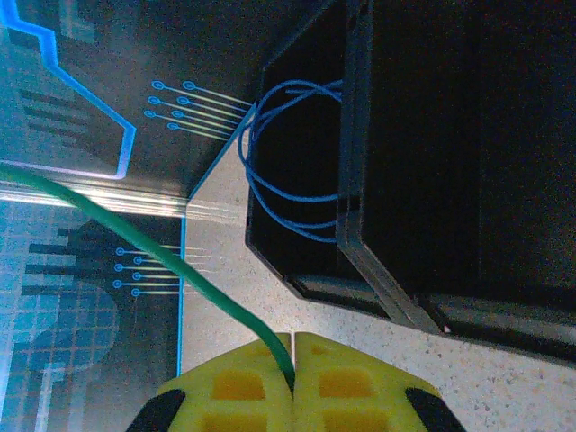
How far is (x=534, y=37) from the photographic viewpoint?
0.165 meters

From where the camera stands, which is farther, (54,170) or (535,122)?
(54,170)

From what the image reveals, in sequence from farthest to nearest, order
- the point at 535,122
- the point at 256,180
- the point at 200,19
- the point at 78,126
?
1. the point at 78,126
2. the point at 200,19
3. the point at 256,180
4. the point at 535,122

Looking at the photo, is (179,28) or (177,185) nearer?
(179,28)

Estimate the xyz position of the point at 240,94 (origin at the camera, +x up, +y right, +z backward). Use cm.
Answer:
(18.5, -7.1, -51.7)

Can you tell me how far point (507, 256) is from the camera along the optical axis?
165mm

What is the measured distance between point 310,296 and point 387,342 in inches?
2.42

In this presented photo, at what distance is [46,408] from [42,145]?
48.5 centimetres

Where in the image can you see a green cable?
(184,261)

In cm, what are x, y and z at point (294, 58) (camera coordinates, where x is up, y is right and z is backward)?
(10.9, 0.4, -23.7)

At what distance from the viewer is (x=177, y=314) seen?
0.814 meters

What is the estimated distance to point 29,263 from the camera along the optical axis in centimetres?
70.6

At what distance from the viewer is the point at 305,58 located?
9.18 inches

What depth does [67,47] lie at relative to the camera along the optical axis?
42.1 cm

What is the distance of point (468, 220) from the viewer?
17.3 cm

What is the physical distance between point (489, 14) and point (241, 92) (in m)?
0.382

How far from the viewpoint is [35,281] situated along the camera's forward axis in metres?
0.703

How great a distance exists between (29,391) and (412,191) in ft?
2.622
